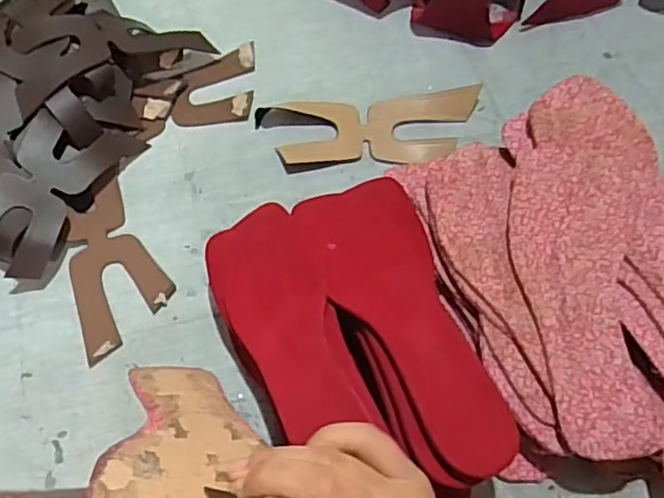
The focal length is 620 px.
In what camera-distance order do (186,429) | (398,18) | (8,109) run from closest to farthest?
1. (186,429)
2. (8,109)
3. (398,18)

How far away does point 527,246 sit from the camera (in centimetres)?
51.2

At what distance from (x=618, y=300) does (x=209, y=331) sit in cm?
31.6

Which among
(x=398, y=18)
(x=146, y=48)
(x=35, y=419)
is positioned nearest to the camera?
(x=35, y=419)

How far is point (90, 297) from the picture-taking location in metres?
0.523

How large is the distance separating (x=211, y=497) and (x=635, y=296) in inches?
14.62

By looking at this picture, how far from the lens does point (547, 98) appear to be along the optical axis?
0.552m

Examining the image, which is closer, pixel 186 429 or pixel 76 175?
pixel 186 429

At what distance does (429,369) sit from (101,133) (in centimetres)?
36.9

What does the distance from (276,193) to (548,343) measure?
0.268 meters

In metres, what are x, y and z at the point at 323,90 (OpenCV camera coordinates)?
(-0.013, -0.164, 0.655)

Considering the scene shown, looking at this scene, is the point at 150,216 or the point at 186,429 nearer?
the point at 186,429

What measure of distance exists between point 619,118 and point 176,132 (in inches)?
15.34

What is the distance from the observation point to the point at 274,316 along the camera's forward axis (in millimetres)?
464

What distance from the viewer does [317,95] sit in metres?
0.652

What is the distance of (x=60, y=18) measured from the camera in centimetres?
58.5

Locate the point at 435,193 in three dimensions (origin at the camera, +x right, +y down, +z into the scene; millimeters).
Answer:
(83, -46, 540)

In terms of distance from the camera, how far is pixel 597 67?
2.239ft

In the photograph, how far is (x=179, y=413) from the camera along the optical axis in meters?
0.330

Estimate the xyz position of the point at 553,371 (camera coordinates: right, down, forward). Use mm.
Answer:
(156, 89, 479)

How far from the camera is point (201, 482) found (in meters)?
0.254

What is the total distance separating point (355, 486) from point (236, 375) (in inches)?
11.56

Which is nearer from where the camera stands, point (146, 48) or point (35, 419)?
point (35, 419)
